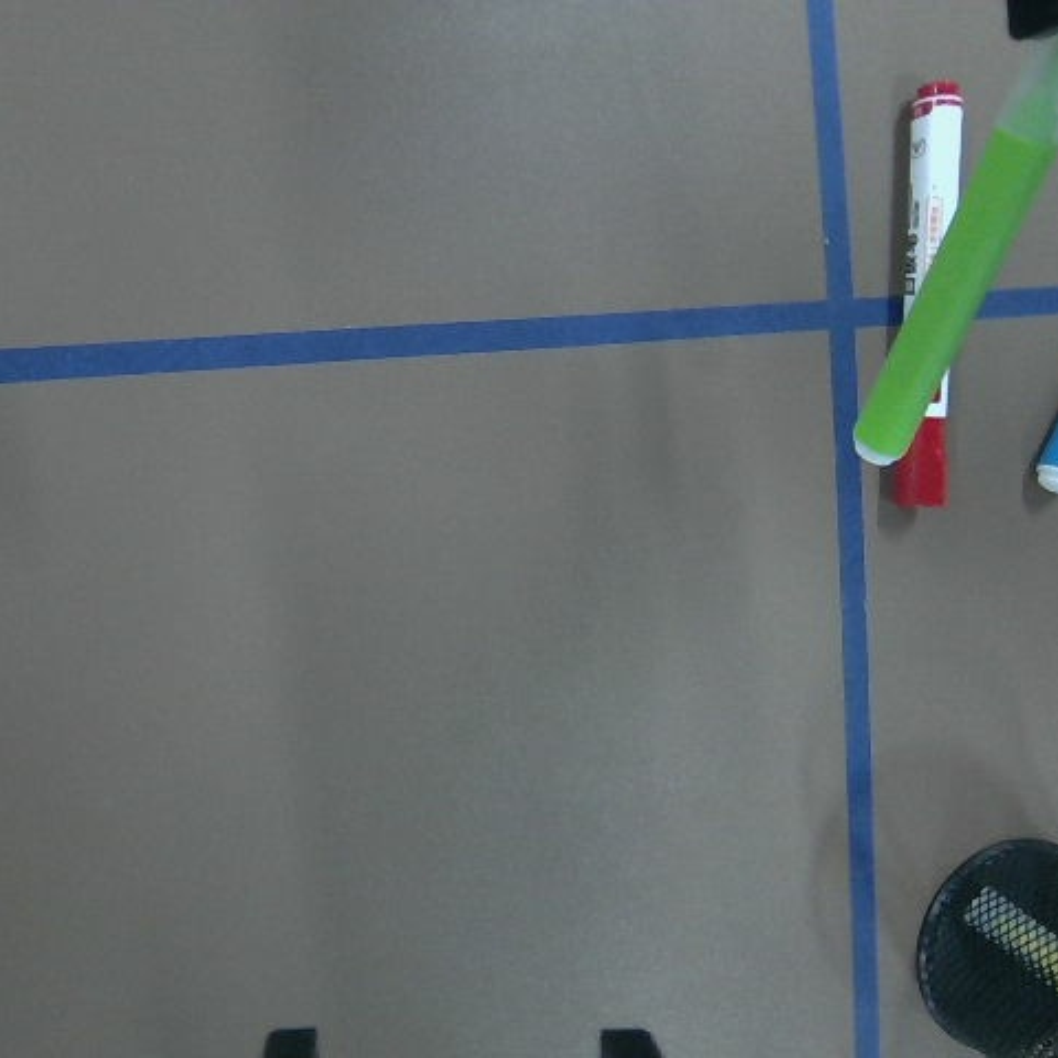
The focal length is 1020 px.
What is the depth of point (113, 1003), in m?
0.323
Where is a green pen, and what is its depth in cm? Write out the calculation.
Pixel: (1043, 104)
Edge pixels: (950, 226), (1006, 252)
Size in pixels = sqrt((1006 - 950)^2 + (252 - 226)^2) = 62 px
Physical size: about 1.1 cm
Distance = focal length * physical size / size in pixels = 1020 * 1.1 / 62 = 18.1 cm
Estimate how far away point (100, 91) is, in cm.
30.4
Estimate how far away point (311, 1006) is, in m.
0.335
